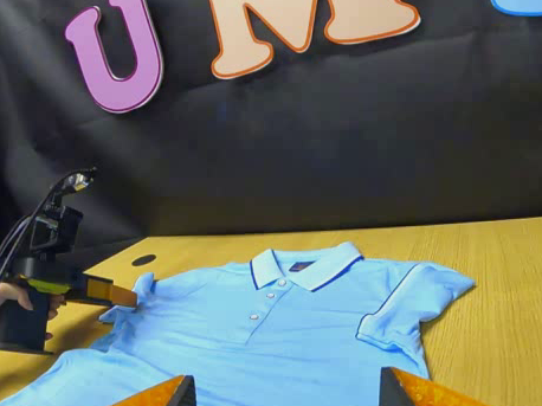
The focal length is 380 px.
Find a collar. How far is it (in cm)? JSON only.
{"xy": [333, 261], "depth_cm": 54.8}
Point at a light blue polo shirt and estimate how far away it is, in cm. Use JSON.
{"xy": [285, 337], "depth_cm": 38.7}
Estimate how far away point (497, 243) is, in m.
0.484
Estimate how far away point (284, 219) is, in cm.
72.6
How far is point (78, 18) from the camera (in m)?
0.623
